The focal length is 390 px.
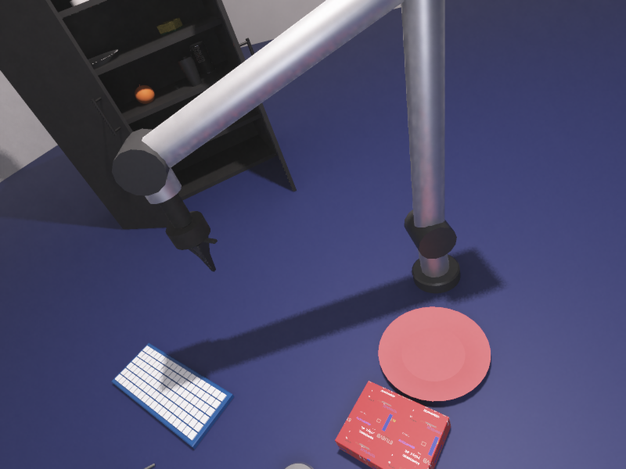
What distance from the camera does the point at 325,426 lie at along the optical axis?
789 mm

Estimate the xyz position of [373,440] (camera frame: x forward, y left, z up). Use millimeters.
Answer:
(706, -109, -371)

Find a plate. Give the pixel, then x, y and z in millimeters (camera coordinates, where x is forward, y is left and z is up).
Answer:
[434, 353], at (833, -258, -253)

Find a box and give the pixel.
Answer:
[393, 431]

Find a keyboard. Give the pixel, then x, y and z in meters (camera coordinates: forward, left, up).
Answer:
(173, 393), at (0.944, 0.336, -0.383)

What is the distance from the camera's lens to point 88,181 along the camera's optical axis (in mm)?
1571

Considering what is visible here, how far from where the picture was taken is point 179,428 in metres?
0.866

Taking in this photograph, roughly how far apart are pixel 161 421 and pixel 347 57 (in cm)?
251.8

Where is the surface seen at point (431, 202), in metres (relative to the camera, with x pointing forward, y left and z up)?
(0.815, -0.246, 0.067)

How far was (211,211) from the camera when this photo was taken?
1615 millimetres

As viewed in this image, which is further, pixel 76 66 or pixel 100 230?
pixel 100 230

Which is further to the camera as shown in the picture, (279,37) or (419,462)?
(419,462)

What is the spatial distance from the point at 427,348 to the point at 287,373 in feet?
1.057

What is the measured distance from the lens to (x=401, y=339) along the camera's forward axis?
0.880 m

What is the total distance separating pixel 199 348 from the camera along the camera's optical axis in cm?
105.4

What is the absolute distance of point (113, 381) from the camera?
1.038 m

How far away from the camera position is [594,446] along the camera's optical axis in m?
0.632

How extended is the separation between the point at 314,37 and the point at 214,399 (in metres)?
0.775

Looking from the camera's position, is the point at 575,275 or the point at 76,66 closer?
the point at 575,275

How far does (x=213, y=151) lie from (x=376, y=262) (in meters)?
1.258
